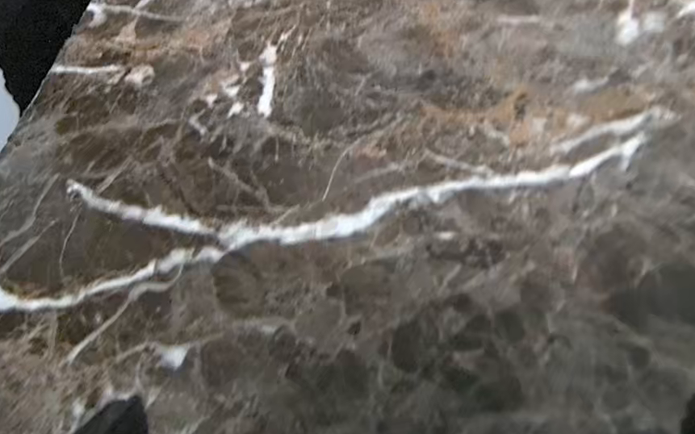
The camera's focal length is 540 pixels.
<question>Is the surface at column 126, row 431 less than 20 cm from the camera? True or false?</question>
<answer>true</answer>
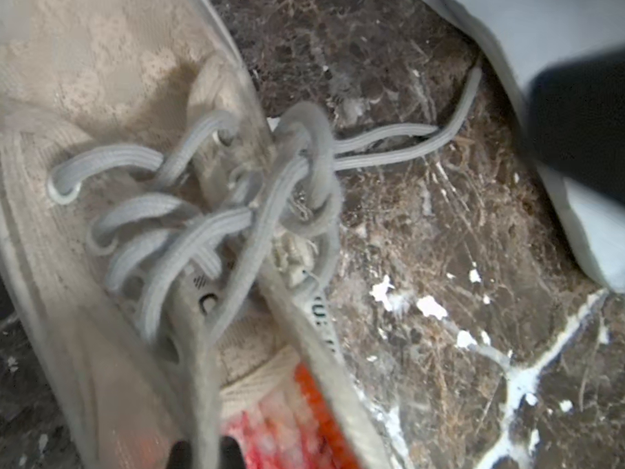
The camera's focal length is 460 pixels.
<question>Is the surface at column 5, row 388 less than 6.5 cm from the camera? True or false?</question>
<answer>false</answer>
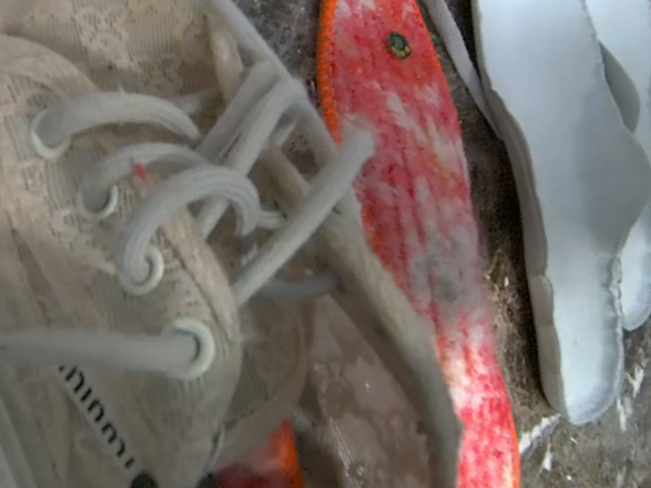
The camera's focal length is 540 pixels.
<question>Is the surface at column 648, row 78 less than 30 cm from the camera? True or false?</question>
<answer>false</answer>
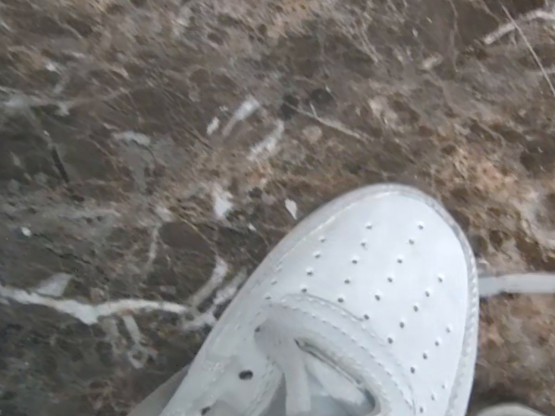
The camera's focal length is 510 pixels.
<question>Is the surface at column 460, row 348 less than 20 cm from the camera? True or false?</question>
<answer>true</answer>
